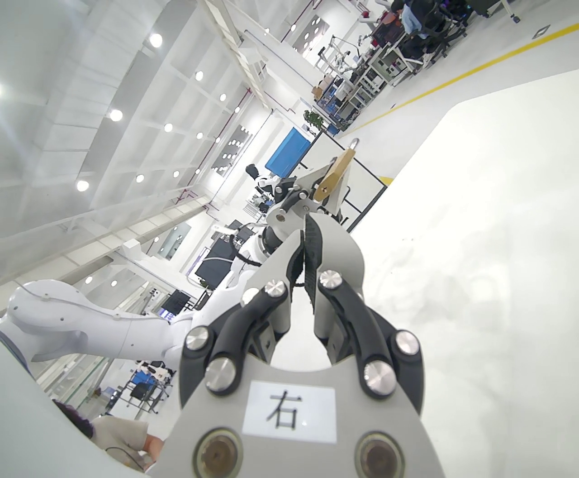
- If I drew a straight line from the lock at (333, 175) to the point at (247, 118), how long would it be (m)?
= 6.71
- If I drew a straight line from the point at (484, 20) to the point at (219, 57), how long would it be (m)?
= 4.61
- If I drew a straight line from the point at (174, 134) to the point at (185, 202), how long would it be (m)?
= 1.91
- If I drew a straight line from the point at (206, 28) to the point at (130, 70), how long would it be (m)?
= 1.73
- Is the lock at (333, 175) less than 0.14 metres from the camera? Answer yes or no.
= no
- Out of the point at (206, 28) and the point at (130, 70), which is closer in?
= point at (130, 70)
